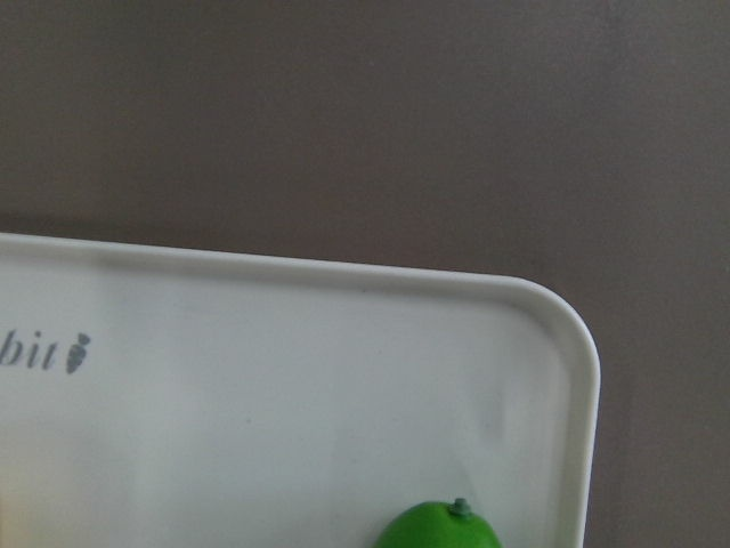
How much is the distance from the spot at pixel (427, 156) to the spot at pixel (619, 498)? Use mm. Just the number.
143

Find the distance between the spot at pixel (373, 144) and the camera. Use mm. Just the number.
195

Checking: how far is the spot at pixel (427, 133) from my camera right now? Use mm. Just the number.
192

Depth to the spot at pixel (619, 498), please. Use mm. Just the number.
192

The spot at pixel (297, 507) and the spot at pixel (486, 279): distance? Use mm. Just the number.
112

